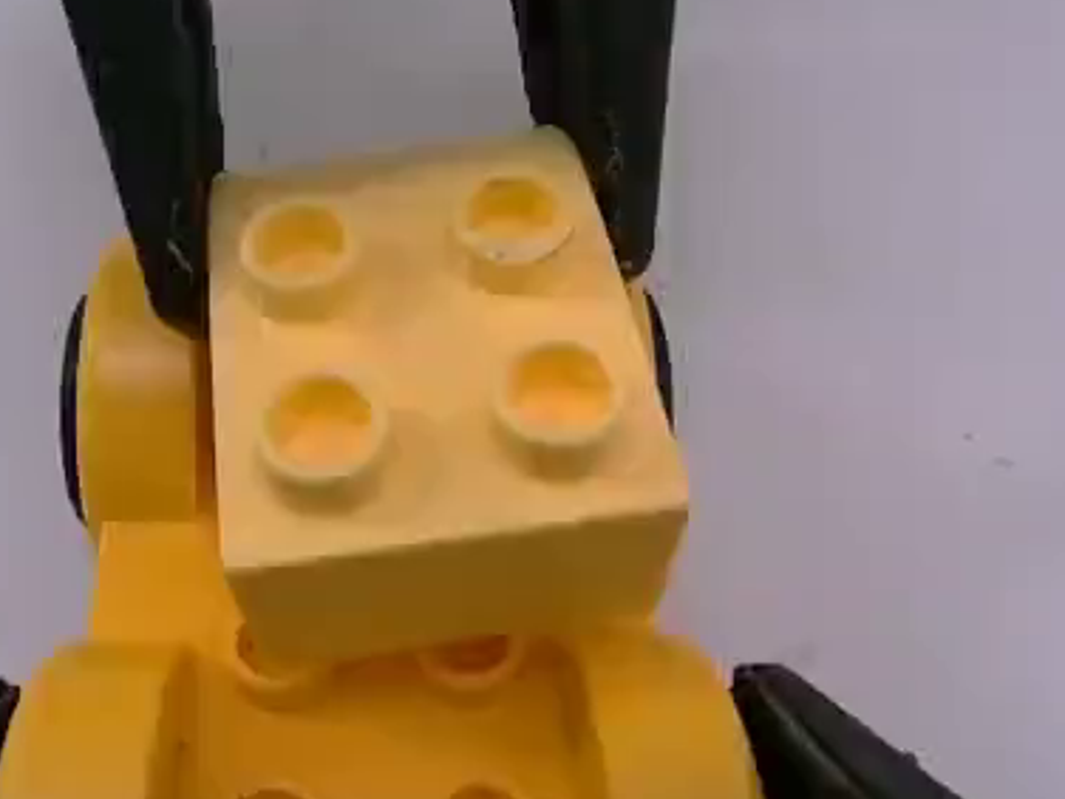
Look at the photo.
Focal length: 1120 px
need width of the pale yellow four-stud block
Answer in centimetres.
3.3
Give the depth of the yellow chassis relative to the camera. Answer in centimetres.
8.8
